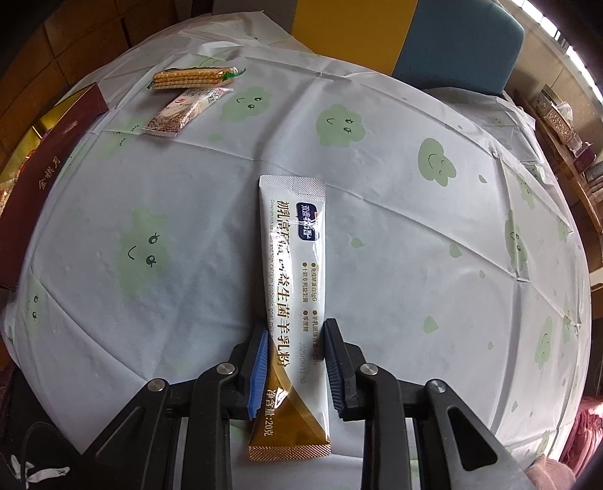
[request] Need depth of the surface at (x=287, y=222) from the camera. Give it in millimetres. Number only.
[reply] 132
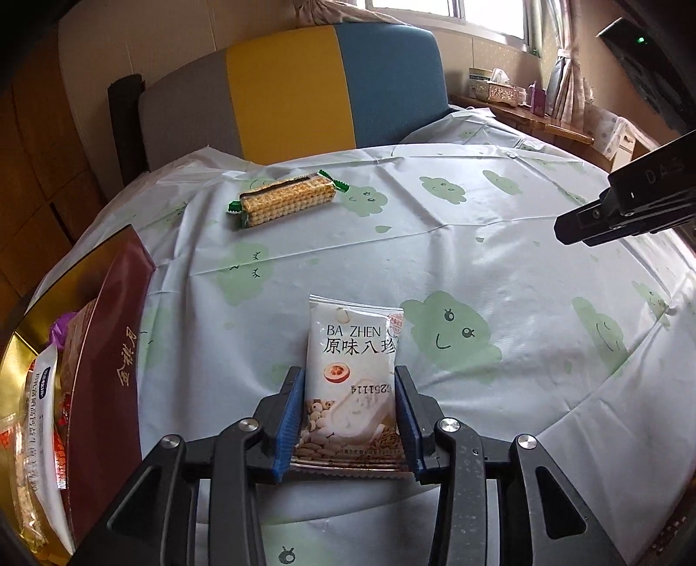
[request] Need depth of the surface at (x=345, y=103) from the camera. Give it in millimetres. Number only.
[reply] 683
